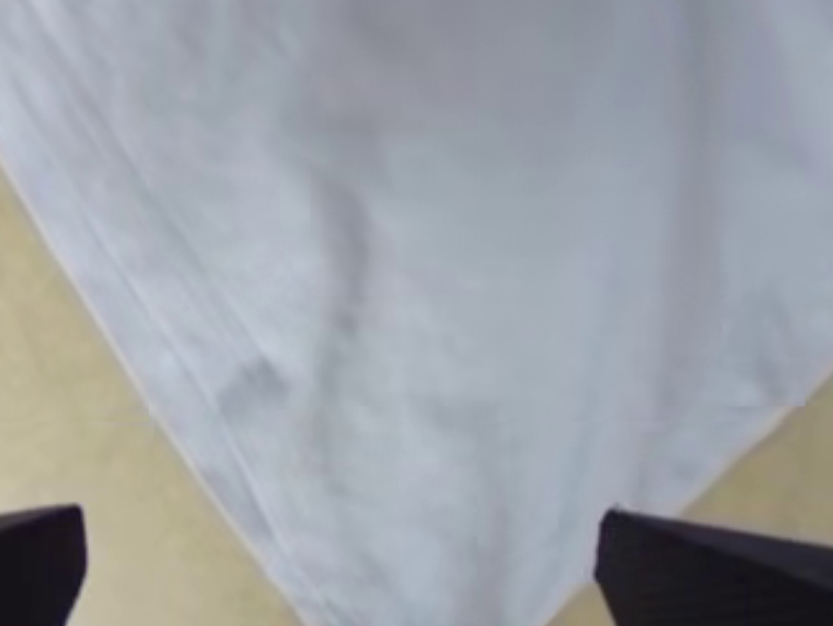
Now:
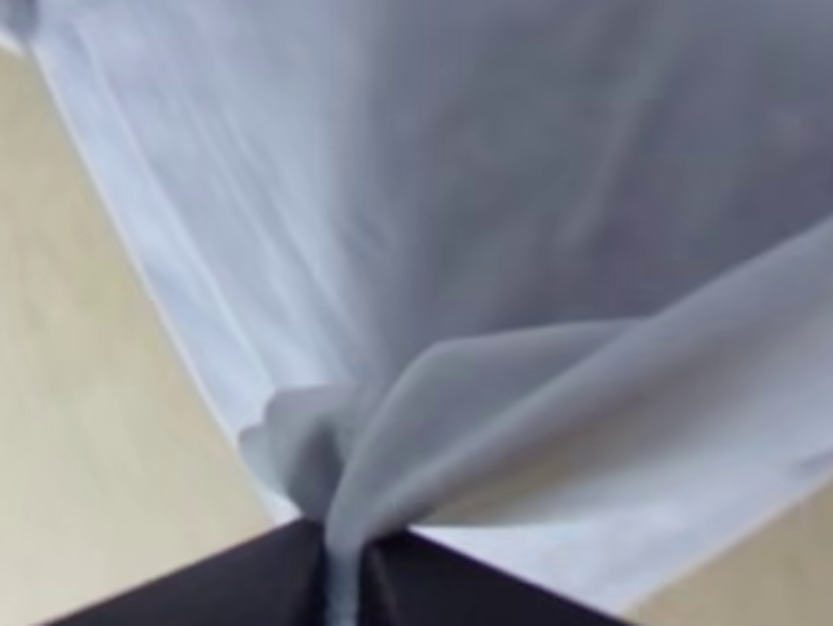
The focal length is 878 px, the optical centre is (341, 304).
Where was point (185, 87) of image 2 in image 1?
out of view
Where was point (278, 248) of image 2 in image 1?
[20, 8]
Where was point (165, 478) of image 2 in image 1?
out of view
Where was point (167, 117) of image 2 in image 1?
out of view
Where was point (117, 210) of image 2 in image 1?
out of view
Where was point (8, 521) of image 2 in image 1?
out of view
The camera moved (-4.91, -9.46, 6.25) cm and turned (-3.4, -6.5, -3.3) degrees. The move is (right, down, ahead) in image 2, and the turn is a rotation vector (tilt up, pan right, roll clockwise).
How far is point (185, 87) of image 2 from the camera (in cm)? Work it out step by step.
In image 1: out of view, so can't triangulate
Estimated depth ≈ 17.4 cm
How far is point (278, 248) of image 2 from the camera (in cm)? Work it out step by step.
In image 1: (20, 8)
Lens distortion: too large to triangulate
Estimated depth ≈ 17.5 cm
